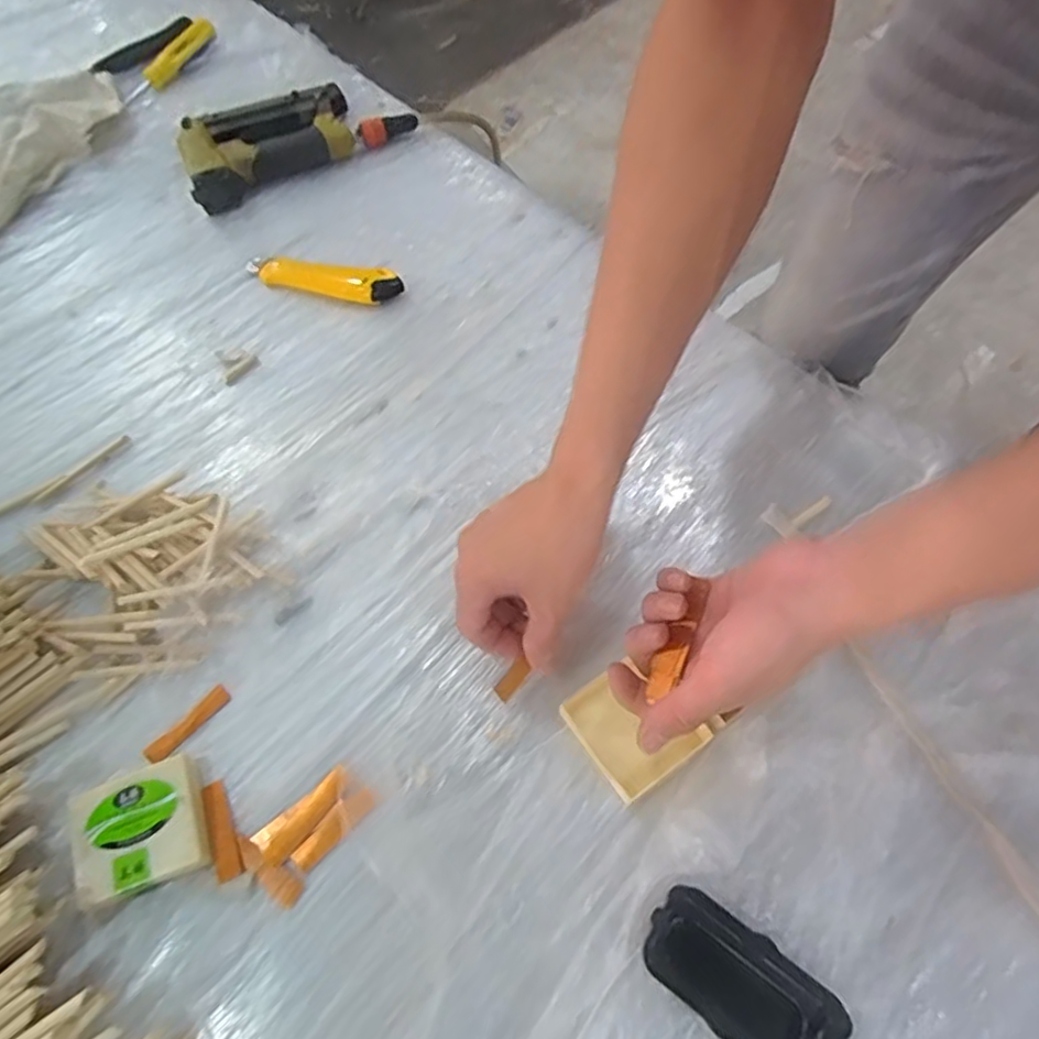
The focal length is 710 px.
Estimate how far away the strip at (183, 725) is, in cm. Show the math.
Endpoints: (147, 761), (227, 690)
Physical size: about 7.3 cm
Size in the image = sqrt((227 - 147)^2 + (761 - 690)^2) = 107 px
Distance from the camera = focal length * physical size / size in the image = 710 * 7.3 / 107 = 48.4 cm
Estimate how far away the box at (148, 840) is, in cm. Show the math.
Endpoints: (71, 856), (203, 806)
Physical size: about 8.8 cm
Size in the image = sqrt((203 - 71)^2 + (856 - 806)^2) = 141 px
Distance from the camera = focal length * physical size / size in the image = 710 * 8.8 / 141 = 44.3 cm
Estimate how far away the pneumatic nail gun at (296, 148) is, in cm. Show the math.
Endpoints: (191, 185), (418, 116)
Physical size: about 26.1 cm
Size in the image = sqrt((418 - 191)^2 + (185 - 116)^2) = 237 px
Distance from the camera = focal length * physical size / size in the image = 710 * 26.1 / 237 = 78.2 cm
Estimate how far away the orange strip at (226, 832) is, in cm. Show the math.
Endpoints: (211, 783), (232, 880)
Physical size: about 6.3 cm
Size in the image = sqrt((232 - 211)^2 + (880 - 783)^2) = 99 px
Distance from the camera = focal length * physical size / size in the image = 710 * 6.3 / 99 = 45.2 cm
